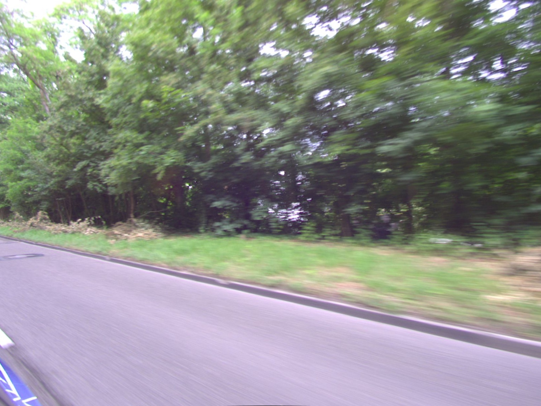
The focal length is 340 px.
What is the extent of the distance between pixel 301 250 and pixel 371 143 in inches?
109

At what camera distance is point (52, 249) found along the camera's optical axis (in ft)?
41.4

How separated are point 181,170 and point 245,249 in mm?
4843

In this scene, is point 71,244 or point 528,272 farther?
point 71,244

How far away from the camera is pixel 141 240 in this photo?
11.1m

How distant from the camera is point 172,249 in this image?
877 cm

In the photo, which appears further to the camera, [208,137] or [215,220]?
[215,220]

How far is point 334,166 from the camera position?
8477 mm

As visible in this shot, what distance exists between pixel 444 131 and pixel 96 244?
35.5 feet

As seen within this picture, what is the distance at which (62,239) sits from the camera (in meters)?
13.7

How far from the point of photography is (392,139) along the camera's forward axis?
7.09 metres

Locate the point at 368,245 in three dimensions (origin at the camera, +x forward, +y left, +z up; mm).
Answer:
(8439, -2454, -1032)

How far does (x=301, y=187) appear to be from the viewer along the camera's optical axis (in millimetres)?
10643

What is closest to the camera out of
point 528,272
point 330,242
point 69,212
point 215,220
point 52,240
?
point 528,272

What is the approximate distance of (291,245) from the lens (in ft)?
30.5

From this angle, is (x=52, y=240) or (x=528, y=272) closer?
(x=528, y=272)

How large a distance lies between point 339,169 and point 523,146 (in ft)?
12.1

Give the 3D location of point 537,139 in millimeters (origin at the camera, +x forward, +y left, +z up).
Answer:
(6187, -4893, 1121)

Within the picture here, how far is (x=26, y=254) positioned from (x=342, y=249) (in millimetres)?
10521

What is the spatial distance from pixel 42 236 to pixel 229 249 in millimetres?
12221

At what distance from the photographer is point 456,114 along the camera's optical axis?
6.34 meters

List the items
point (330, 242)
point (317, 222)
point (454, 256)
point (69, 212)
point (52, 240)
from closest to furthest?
point (454, 256) < point (330, 242) < point (317, 222) < point (52, 240) < point (69, 212)

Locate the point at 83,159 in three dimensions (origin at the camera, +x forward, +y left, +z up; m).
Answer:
(17.34, 9.66, 2.18)
